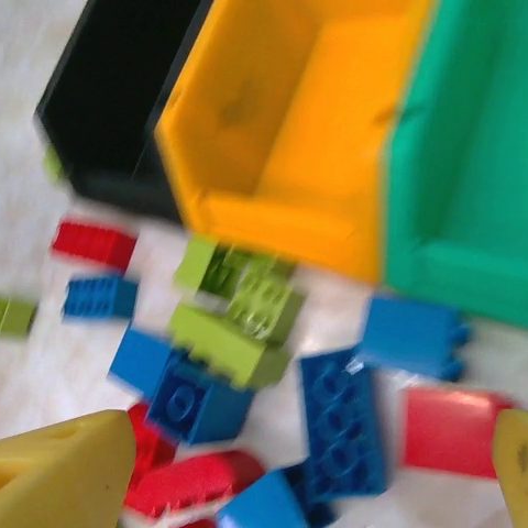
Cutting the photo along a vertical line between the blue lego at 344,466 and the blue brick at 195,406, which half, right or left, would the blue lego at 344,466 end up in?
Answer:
right
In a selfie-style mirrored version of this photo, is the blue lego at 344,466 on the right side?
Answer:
no
